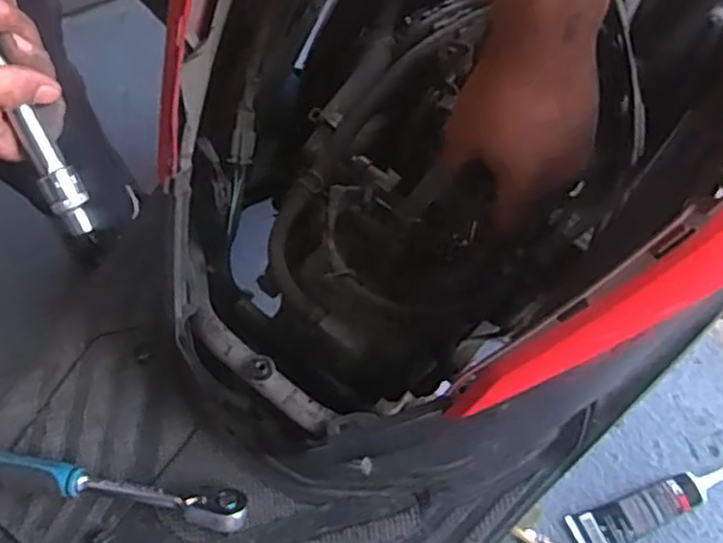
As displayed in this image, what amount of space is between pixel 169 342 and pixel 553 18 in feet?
1.35

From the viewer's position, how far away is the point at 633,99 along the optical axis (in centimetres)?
54.6

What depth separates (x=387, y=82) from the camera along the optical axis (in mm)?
555

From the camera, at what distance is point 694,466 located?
2.980 ft

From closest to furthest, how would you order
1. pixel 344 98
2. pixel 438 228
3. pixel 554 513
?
pixel 438 228 → pixel 344 98 → pixel 554 513

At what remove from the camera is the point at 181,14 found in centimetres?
39.8

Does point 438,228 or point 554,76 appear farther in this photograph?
point 438,228

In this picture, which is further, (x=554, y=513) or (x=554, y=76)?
(x=554, y=513)

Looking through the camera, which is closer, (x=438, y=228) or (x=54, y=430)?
(x=438, y=228)

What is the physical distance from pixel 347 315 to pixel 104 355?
9.79 inches

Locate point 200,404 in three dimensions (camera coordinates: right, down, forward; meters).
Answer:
(-0.138, 0.114, 0.595)

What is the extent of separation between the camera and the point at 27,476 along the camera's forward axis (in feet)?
1.86

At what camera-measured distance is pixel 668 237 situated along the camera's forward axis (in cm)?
32.0

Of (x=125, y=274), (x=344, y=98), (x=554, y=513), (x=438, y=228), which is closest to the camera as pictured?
(x=438, y=228)

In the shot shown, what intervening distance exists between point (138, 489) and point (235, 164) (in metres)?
0.28

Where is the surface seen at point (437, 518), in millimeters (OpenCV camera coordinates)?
(59, 194, 557)

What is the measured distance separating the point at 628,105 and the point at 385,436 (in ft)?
1.03

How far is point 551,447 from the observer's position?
1.805 feet

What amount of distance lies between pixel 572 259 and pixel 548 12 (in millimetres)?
266

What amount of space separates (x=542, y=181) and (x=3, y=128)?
12.09 inches

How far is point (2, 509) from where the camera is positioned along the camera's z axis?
1.938 ft

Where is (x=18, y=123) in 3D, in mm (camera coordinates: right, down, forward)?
(-193, -83, 381)

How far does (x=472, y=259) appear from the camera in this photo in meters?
0.52
